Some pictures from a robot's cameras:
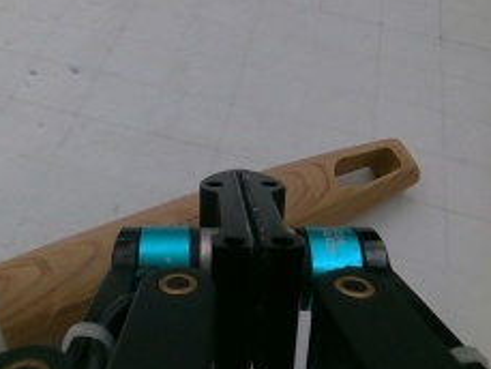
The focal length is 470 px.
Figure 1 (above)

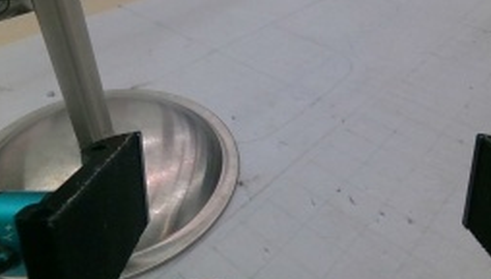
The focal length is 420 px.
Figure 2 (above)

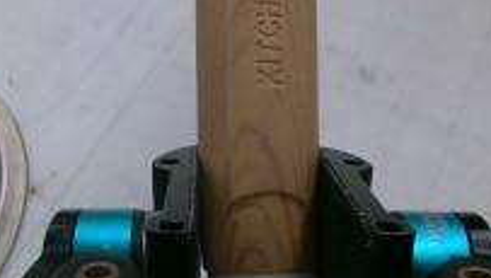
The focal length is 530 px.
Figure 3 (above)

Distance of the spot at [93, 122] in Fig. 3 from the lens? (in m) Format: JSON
{"value_m": 0.218}
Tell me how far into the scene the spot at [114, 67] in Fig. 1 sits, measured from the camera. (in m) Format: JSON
{"value_m": 0.161}
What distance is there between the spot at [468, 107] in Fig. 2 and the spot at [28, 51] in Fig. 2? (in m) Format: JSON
{"value_m": 0.334}
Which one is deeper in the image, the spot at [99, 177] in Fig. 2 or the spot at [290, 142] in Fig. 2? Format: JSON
{"value": "spot at [290, 142] in Fig. 2"}
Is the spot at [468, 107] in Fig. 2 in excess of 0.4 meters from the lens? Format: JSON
{"value": false}
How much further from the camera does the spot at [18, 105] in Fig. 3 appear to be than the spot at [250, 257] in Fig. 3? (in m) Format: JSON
{"value_m": 0.139}
